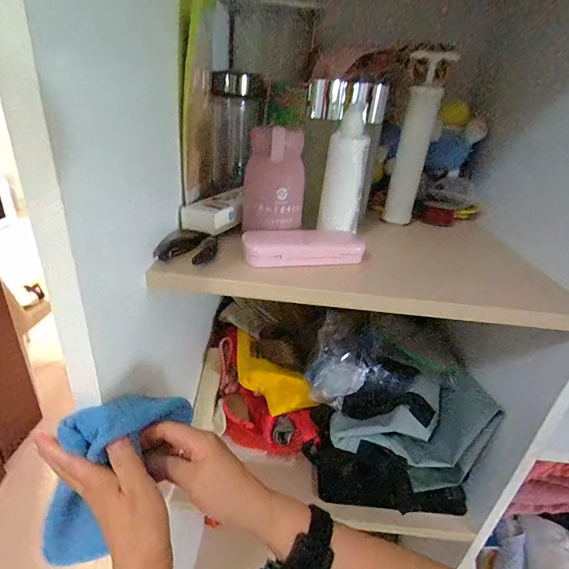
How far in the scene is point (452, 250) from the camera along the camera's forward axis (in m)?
0.608

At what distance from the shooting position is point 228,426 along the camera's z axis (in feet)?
2.108

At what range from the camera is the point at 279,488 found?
61.4 centimetres

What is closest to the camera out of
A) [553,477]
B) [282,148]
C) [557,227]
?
[282,148]

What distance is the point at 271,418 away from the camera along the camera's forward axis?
2.062 feet

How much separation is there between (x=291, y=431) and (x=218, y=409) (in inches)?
5.39

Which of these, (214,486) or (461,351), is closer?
(214,486)

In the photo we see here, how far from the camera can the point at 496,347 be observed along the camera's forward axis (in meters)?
0.507

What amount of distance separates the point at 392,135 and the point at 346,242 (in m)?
0.230

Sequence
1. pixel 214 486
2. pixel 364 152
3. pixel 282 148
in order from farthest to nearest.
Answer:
pixel 364 152, pixel 282 148, pixel 214 486

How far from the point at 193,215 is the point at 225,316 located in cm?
33.5

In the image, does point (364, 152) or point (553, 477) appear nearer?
point (364, 152)

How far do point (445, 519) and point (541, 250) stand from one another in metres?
0.460

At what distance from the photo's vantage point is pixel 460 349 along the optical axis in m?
0.545

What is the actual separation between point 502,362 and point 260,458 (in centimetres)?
40.9

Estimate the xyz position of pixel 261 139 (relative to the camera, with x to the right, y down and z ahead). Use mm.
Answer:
(-25, -163, 412)

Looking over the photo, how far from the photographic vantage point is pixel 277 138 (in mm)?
399

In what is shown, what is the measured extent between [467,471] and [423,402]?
0.113m

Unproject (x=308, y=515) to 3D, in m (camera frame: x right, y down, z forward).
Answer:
(0.022, 0.206, 0.327)

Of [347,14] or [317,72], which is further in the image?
[317,72]

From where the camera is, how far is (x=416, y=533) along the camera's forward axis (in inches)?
22.10

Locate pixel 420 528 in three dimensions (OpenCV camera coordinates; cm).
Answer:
(20.9, 37.4, 56.3)

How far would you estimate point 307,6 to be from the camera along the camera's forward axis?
0.594 metres
